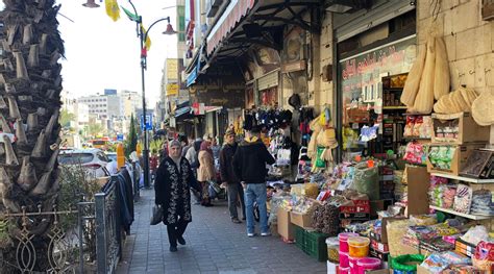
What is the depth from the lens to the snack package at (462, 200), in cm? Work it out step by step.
Edges: (464, 184), (460, 212)
Physical span across the line of sight ≈ 26.9 cm
Span in the image = √((464 - 460)² + (212 - 184)²) = 28 px
Focal length ≈ 450 px
Distance = focal length · physical span / span in the image = 450 · 26.9 / 28 = 432.3 cm
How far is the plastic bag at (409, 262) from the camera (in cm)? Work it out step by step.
Edges: (390, 260), (423, 260)
Physical span across the line of sight ≈ 32.5 cm
Span in the image = 423 - 390 = 33 px
Distance = focal length · physical span / span in the image = 450 · 32.5 / 33 = 443.2 cm
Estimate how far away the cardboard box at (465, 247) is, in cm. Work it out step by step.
Edges: (454, 243), (474, 251)
Physical span across the line of sight ≈ 17.9 cm
Span in the image = √((474 - 454)² + (251 - 243)²) = 22 px
Distance = focal length · physical span / span in the image = 450 · 17.9 / 22 = 366.1 cm
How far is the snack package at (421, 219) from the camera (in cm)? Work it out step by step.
Edges: (409, 220), (437, 219)
Physical span across the line of sight ≈ 28.5 cm
Span in the image = √((437 - 409)² + (220 - 219)²) = 28 px
Distance = focal length · physical span / span in the image = 450 · 28.5 / 28 = 458.0 cm
